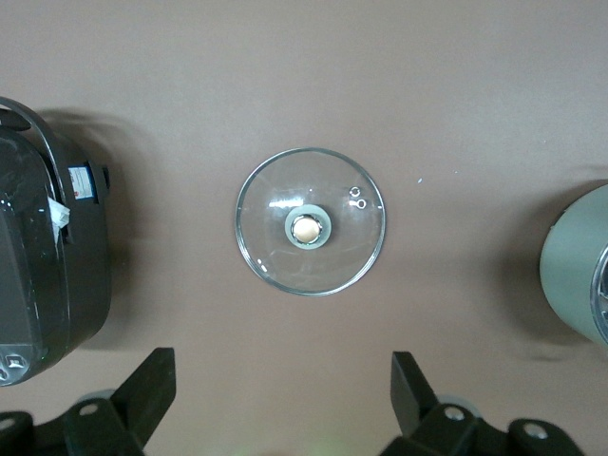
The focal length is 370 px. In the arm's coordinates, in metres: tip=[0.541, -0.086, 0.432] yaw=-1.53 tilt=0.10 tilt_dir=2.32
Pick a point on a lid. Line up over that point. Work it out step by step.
Lid: pixel (311, 216)
Spot straight below the gripper: (320, 233)
Offset right in the image ≈ -0.014 m
Offset up in the image ≈ 0.026 m
Image right, in the arm's axes = (cos(yaw), sin(yaw)) = (cos(-1.53), sin(-1.53)) = (0.041, -0.999)
Image up, in the arm's axes = (-sin(yaw), cos(yaw)) = (0.999, 0.041)
Move = offset right × image right + offset up × image up = -0.014 × (0.041, -0.999) + 0.026 × (0.999, 0.041) = (0.025, 0.015) m
New position = tip + move = (0.541, -0.086) + (0.025, 0.015) = (0.566, -0.071) m
Distance to move = √(0.025² + 0.015²) = 0.029 m
Already lined up (within 0.02 m)? 0.029 ≥ 0.02, so no
